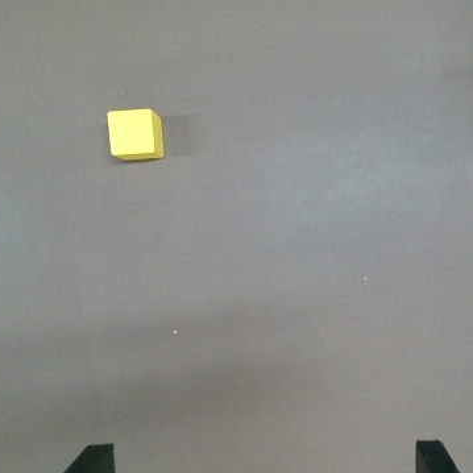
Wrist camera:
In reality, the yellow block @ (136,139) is 5.6 cm wide.
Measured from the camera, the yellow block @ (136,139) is 56.7 cm away.
